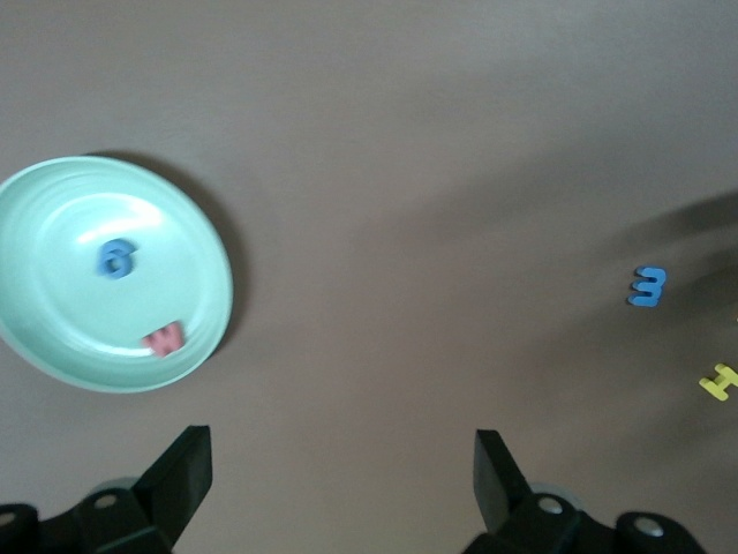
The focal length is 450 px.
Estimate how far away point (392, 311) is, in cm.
40.5
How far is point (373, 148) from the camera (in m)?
0.36
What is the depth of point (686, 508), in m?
0.50
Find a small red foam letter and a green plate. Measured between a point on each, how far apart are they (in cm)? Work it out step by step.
Small red foam letter: pixel (165, 341), depth ≈ 39.1 cm
Green plate: pixel (77, 311), depth ≈ 38.4 cm
Gap across the image ≈ 7.8 cm
Depth gap = 39.1 - 38.4 = 0.7 cm
Distance = √(gap across the image² + depth gap²) = √(7.8² + 0.7²) = 7.8 cm
